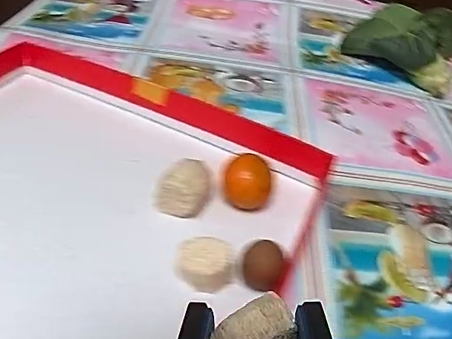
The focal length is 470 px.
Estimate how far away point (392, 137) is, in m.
0.397
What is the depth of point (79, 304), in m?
0.220
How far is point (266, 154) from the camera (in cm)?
32.6
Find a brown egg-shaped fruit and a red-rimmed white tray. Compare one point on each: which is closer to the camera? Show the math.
Brown egg-shaped fruit: at (264, 265), depth ~ 24.0 cm
Red-rimmed white tray: at (70, 86), depth ~ 35.6 cm
Compare the depths: 24.0 < 35.6
Closer: brown egg-shaped fruit
